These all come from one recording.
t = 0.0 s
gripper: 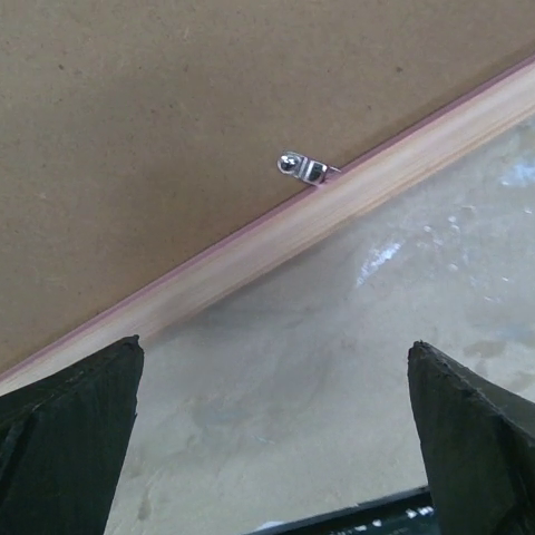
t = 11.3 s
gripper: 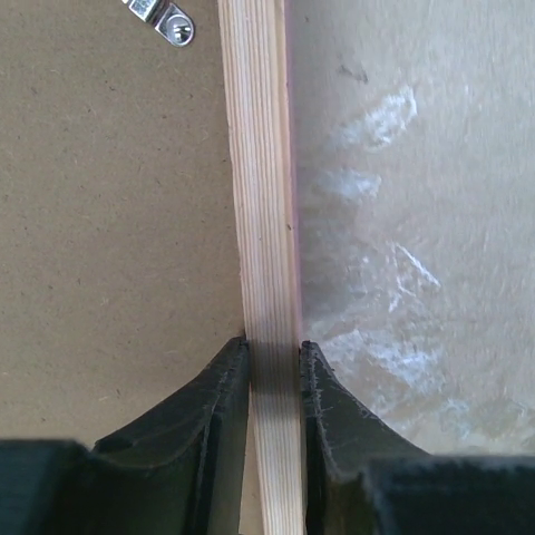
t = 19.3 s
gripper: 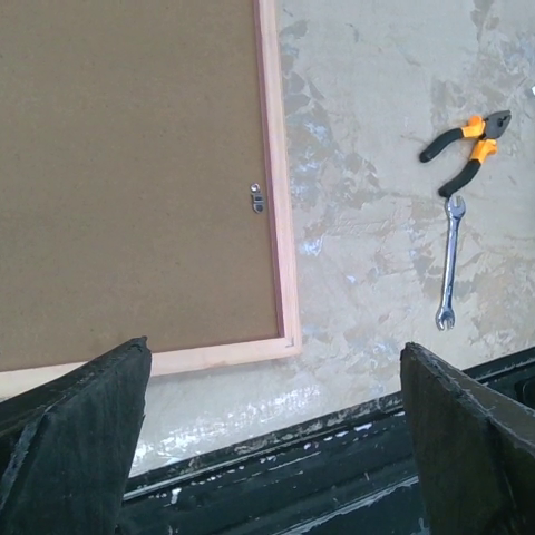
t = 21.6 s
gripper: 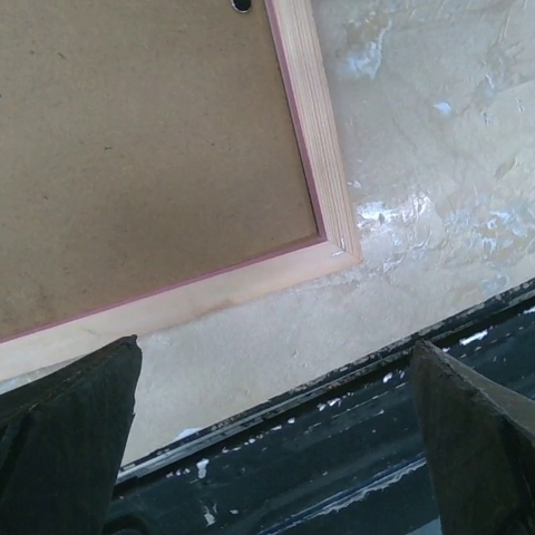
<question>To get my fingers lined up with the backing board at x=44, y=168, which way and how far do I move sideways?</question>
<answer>left 9.0 cm</answer>
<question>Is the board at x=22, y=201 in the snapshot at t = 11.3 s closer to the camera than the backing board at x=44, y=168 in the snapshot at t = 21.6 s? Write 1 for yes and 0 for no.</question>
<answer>1</answer>
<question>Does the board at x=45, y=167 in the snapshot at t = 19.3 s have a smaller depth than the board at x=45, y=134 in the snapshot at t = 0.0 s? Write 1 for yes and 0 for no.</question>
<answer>0</answer>
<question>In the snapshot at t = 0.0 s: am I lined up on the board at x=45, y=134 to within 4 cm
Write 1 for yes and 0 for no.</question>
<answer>0</answer>
